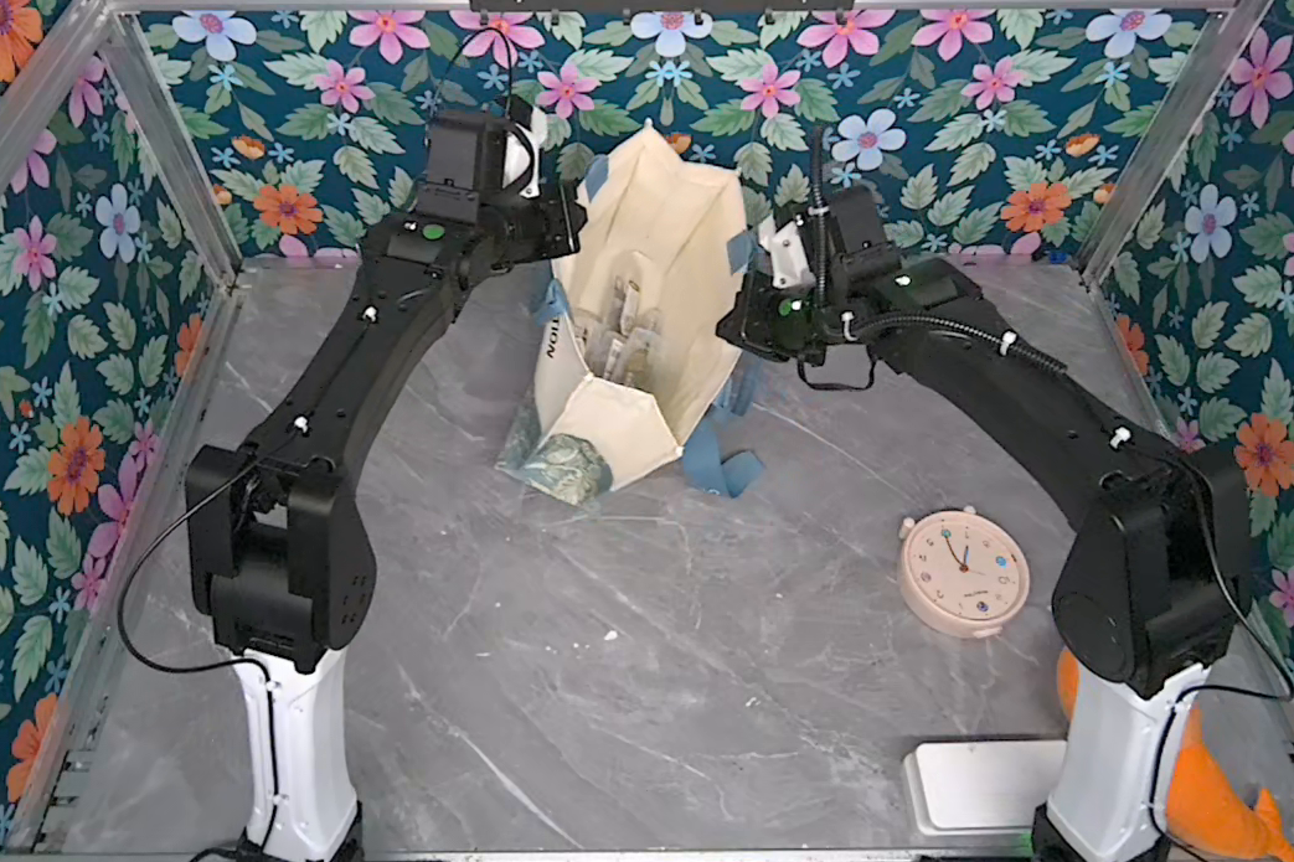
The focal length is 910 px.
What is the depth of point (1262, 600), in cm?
96.8
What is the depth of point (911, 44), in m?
1.02
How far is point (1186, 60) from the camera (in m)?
1.02
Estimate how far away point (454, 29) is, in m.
1.00
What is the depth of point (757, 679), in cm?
88.4
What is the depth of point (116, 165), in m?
1.03
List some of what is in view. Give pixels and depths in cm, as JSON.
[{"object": "pink round alarm clock", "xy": [964, 571], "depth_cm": 92.4}]
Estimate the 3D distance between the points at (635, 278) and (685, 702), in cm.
49.3
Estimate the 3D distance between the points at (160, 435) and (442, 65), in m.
0.57
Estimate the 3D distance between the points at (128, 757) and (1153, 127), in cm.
129.4
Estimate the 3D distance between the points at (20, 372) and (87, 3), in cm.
38.7
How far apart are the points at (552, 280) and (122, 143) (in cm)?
56.8
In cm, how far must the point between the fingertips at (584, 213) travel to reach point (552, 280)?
9.6
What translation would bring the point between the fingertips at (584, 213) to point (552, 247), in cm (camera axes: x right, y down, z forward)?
-2.6, 4.3, -9.1
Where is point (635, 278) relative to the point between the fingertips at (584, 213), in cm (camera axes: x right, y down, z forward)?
5.5, 4.7, 21.9
